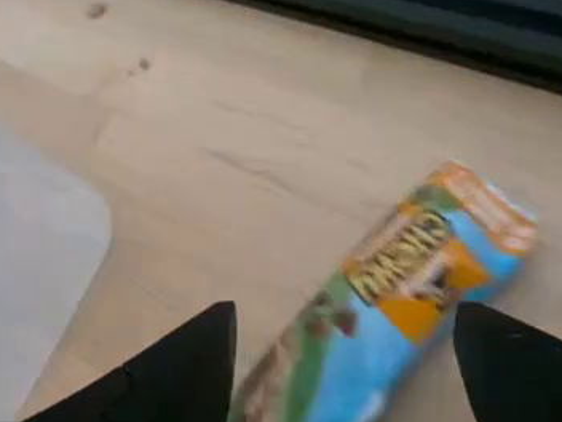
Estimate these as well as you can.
- In which direction and by how much should the end effector translate sideways to align with the black frame rail at (455, 23)? A rough figure will do.
- Right: 4 centimetres.
- in gripper-cam coordinates, is the black frame rail at (455, 23) an up move or a down move?
- Up.
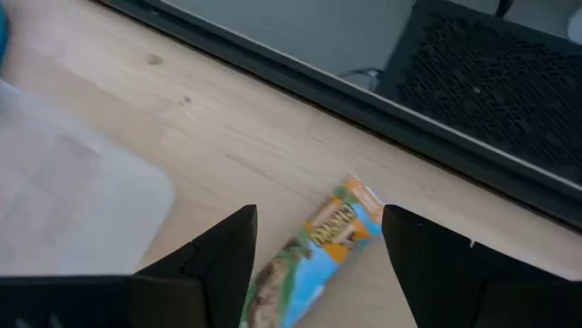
- in gripper-cam coordinates, is the green-and-beige granola bar at (315, 251) an up move or a down move?
- Down.
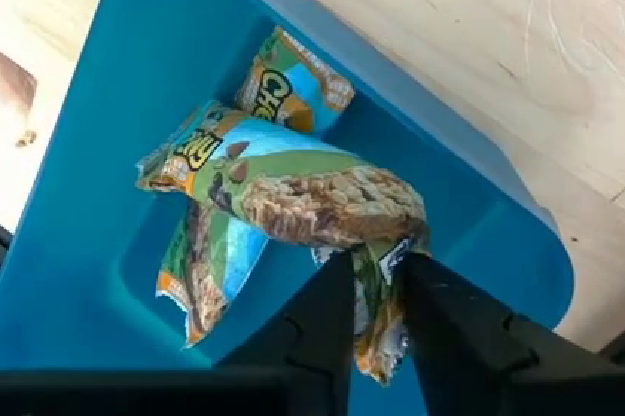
- in gripper-cam coordinates, is the green-and-beige bar at (289, 193) an up move or a down move?
- Up.
